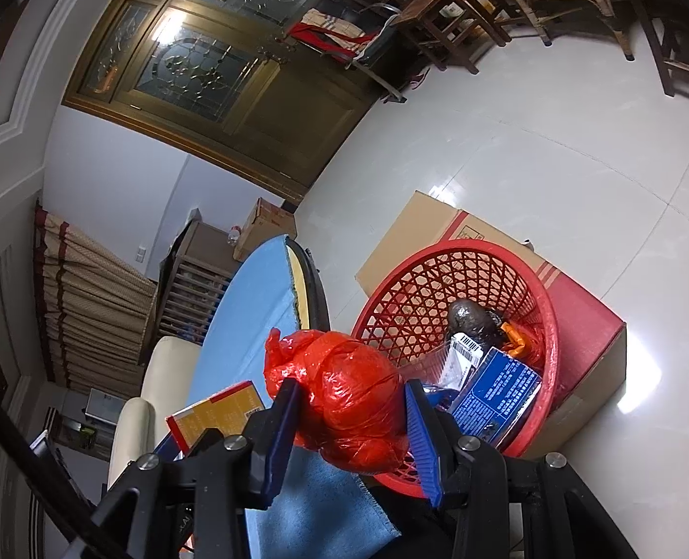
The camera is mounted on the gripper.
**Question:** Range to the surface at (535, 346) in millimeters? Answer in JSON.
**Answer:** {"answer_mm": 254}

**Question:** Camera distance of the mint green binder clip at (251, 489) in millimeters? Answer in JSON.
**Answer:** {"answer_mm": null}

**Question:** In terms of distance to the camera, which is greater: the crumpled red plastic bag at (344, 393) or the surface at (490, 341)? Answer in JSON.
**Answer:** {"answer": "surface at (490, 341)"}

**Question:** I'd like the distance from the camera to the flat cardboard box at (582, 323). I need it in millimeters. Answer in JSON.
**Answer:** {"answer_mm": 259}

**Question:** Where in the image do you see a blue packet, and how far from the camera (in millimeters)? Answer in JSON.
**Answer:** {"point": [495, 393], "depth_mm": 209}

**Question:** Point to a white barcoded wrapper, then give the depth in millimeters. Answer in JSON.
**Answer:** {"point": [462, 353], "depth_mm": 296}

